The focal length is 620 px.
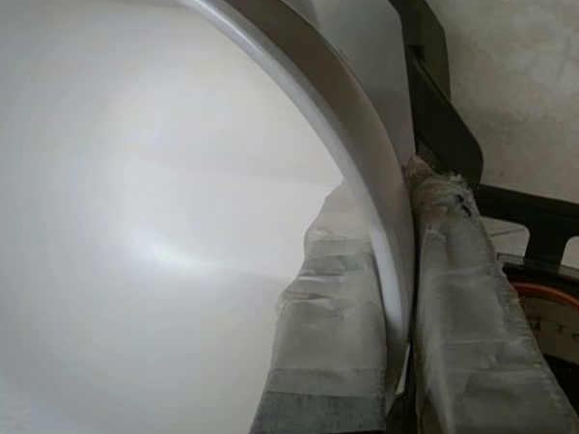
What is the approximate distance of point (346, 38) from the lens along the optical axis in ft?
1.498

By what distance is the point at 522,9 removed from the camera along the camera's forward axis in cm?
61.6

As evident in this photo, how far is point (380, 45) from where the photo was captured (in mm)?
461

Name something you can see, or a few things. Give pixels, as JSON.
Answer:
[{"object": "white bowl", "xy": [69, 202]}]

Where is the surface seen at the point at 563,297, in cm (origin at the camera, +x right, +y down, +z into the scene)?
(11.5, 3.4, 25.0)

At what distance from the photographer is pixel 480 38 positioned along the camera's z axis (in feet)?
2.121

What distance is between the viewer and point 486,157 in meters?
0.712

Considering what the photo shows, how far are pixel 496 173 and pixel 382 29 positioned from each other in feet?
1.081

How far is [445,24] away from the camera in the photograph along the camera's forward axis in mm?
653

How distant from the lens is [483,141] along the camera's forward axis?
0.702 meters

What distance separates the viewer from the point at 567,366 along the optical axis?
0.692 feet

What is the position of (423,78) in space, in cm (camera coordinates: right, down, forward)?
(10.5, -10.7, 47.6)
